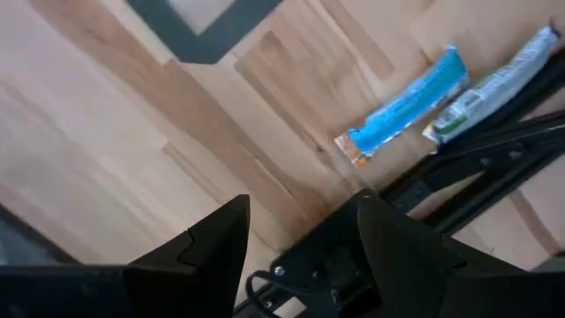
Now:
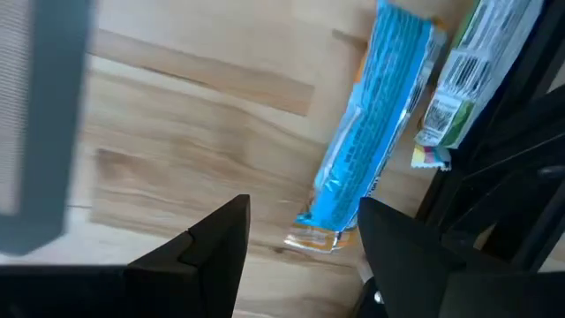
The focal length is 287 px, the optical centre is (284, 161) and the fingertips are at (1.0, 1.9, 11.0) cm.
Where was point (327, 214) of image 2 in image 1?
[369, 135]
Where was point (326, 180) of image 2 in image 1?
[377, 117]
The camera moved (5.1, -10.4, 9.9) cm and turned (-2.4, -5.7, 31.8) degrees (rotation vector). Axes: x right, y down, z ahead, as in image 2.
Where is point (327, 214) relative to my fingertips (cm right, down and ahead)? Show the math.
Match in image 1: (369, 135)
Lens distortion: small
Without the rotation = (369, 135) rotated by (2.4, 5.7, -31.8) degrees = (369, 72)
Disparity in y = 72 - 214 = -142 px
Pixels from centre = 72 - 161 = -89 px
Depth = (focal length * move down - pixels from centre * move ahead) / disparity = (287 * (-10.4) - (-89) * 9.9) / (-142) = (-2984.8 - (-881.1)) / (-142) = -2103.7 / (-142) = 14.8 cm
Right of the camera = (x - centre x) * depth / focal length = (327 - 284) * 14.8 / 287 = 2.2 cm
Down from the camera = (y - centre y) * depth / focal length = (214 - 161) * 14.8 / 287 = 2.7 cm
From the fingertips = (right, down, depth) - fingertips = (2.2, 2.7, 14.8) - (1.0, 1.9, 11.0) = (1.2, 0.8, 3.8) cm
Between the fingers? no
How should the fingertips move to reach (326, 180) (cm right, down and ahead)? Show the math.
Match in image 1: (377, 117)
Lens distortion: small
Without the rotation = (377, 117) rotated by (2.4, 5.7, -31.8) degrees = (367, 51)
Disparity in y = 51 - 180 = -129 px
Pixels from centre = 51 - 161 = -110 px
Depth = (focal length * move down - pixels from centre * move ahead) / disparity = (287 * (-10.4) - (-110) * 9.9) / (-129) = (-2984.8 - (-1089)) / (-129) = -1895.8 / (-129) = 14.7 cm
Right of the camera = (x - centre x) * depth / focal length = (326 - 284) * 14.7 / 287 = 2.2 cm
Down from the camera = (y - centre y) * depth / focal length = (180 - 161) * 14.7 / 287 = 1.0 cm
From the fingertips = (right, down, depth) - fingertips = (2.2, 1.0, 14.7) - (1.0, 1.9, 11.0) = (1.2, -0.9, 3.7) cm
Between the fingers? no
